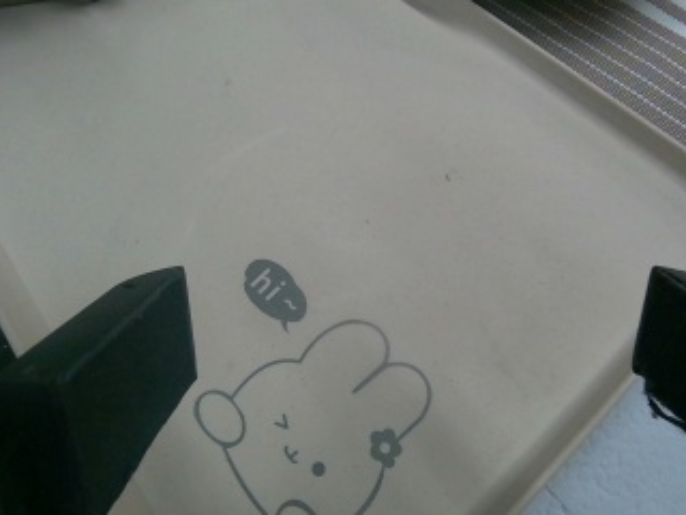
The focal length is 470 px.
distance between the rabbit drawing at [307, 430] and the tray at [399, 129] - 14 cm.
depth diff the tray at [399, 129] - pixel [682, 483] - 7 cm.
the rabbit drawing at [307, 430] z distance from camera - 16 cm.
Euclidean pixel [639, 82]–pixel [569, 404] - 18 cm.
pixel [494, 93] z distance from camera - 24 cm.
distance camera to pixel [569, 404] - 16 cm.
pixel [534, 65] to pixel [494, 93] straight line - 3 cm.
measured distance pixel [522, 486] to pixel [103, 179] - 21 cm.
